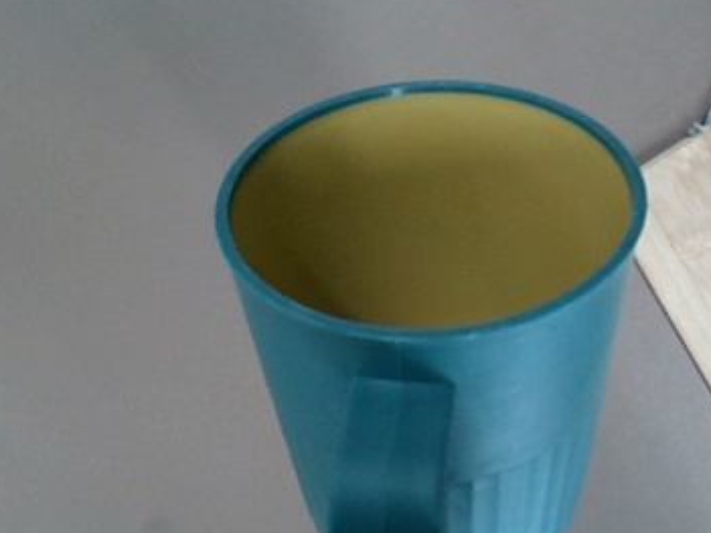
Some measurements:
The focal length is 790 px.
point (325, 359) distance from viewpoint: 5.1in
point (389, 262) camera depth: 7.5in
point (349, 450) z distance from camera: 4.6in
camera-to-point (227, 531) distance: 20.8in
